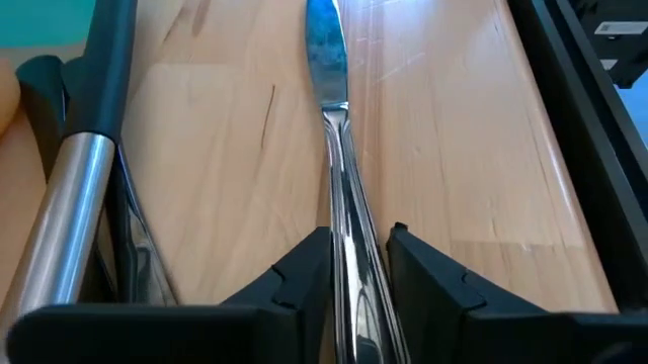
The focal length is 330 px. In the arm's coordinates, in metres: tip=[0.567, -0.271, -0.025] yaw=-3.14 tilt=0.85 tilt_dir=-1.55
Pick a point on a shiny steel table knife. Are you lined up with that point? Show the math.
Shiny steel table knife: pixel (339, 173)
Where the gripper would land, going straight down: (357, 242)
Gap right in the image ≈ -0.005 m
Gap up in the image ≈ 0.022 m
Image right, in the arm's axes = (cos(yaw), sin(yaw)) = (cos(-3.14), sin(-3.14)) = (-1.000, -0.002)
Image up, in the arm's axes = (-sin(yaw), cos(yaw)) = (0.002, -1.000)
Move = gap right * image right + gap up * image up = -0.005 * (-1.000, -0.002) + 0.022 * (0.002, -1.000) = (0.005, -0.022) m
Target = tip + move = (0.567, -0.271) + (0.005, -0.022) = (0.572, -0.293) m
Length of the move = sqrt(0.005^2 + (-0.022)^2) = 0.023 m
Lined up (within 0.02 m)? 0.023 >= 0.02, so no
